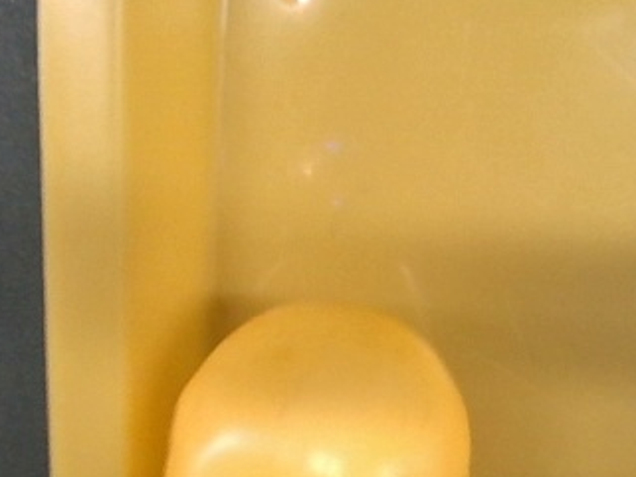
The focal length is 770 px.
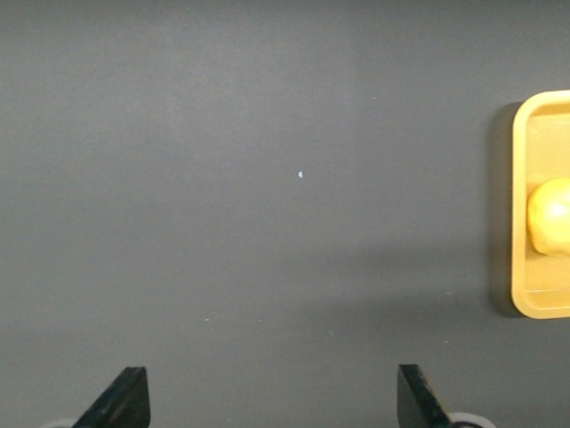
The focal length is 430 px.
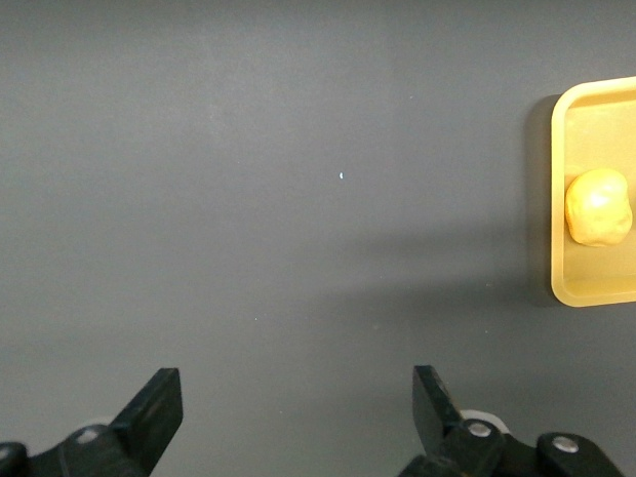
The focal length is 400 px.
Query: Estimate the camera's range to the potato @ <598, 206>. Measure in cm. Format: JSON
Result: {"answer_cm": 43.4}
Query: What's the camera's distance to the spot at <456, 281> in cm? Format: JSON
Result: {"answer_cm": 50.4}
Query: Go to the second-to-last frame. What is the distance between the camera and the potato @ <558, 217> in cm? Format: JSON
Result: {"answer_cm": 45.4}
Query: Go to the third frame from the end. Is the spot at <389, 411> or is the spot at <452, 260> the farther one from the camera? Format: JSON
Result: {"answer": "spot at <452, 260>"}
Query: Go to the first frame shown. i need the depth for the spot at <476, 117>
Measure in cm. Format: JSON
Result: {"answer_cm": 15.5}
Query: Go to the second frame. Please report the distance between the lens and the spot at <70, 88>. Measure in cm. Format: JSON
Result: {"answer_cm": 51.2}
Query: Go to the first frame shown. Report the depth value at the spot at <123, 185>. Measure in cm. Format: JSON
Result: {"answer_cm": 13.6}
